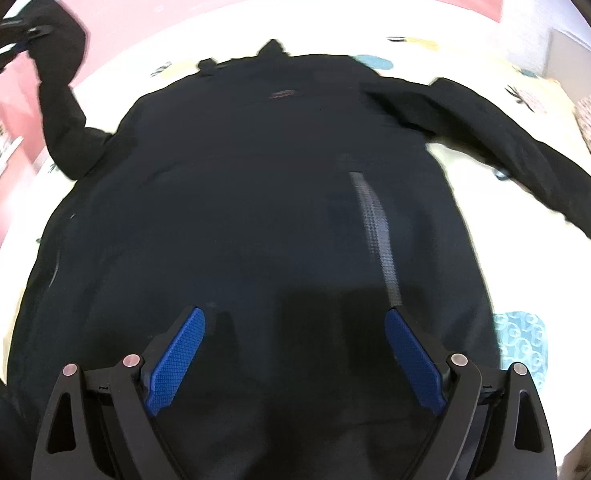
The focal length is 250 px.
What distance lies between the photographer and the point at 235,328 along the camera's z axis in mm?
132

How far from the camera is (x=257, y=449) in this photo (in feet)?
0.319

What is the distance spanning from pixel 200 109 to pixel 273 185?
0.221 m

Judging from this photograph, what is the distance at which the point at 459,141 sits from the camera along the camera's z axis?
0.222 metres

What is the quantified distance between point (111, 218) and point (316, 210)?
211 millimetres

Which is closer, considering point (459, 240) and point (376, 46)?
point (459, 240)

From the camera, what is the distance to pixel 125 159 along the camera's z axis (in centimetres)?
26.5

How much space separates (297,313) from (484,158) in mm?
297

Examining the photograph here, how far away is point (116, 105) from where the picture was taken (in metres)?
0.493

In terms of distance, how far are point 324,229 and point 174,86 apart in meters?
0.438

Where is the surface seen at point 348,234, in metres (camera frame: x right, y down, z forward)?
(0.035, -0.004, 0.159)

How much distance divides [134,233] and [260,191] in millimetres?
118

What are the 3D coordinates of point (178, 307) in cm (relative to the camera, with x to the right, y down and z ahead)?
(-7.3, 4.3, 13.8)

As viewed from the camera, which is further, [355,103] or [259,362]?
[355,103]

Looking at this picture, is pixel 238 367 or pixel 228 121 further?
pixel 228 121

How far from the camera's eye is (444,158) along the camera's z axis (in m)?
0.244

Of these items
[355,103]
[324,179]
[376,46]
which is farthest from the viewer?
[376,46]

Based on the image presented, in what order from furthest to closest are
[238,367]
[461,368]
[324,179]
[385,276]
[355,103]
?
1. [355,103]
2. [324,179]
3. [385,276]
4. [238,367]
5. [461,368]

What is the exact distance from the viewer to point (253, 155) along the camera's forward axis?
0.225m

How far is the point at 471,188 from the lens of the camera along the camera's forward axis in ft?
0.702

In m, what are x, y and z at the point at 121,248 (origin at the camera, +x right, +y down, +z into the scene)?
(-0.153, 0.007, 0.177)

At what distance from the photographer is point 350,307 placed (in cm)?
13.8

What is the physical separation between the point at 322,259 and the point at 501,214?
210 mm
